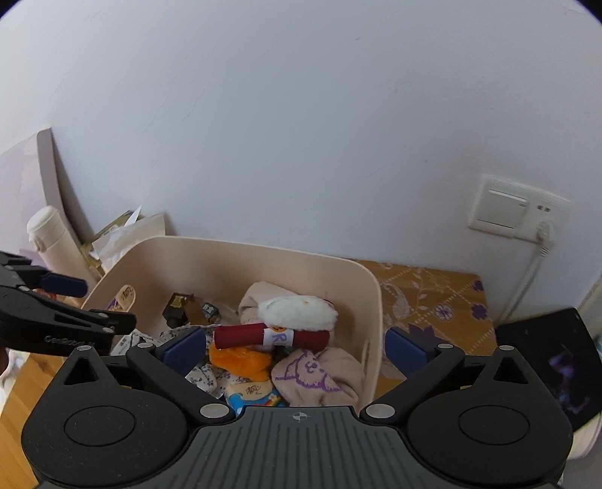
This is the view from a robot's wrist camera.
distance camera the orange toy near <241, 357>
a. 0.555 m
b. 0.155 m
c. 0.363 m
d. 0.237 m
d. 0.237 m
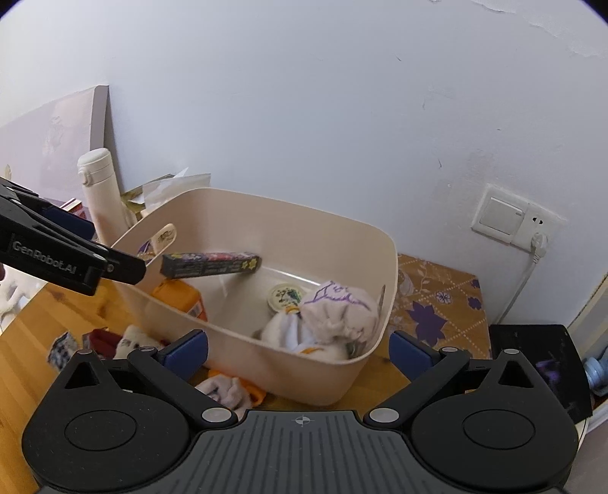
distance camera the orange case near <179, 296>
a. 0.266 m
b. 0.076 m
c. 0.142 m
a. 0.266 m
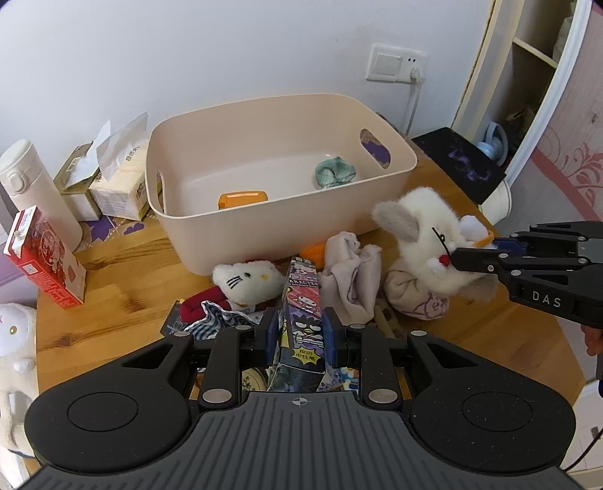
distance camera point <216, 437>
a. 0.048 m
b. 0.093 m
a. 0.048 m
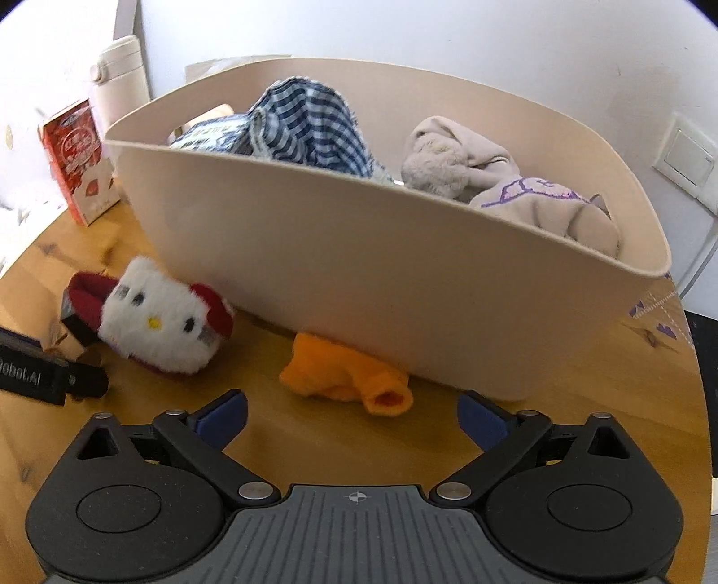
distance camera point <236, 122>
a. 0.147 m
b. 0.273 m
a. 0.147 m
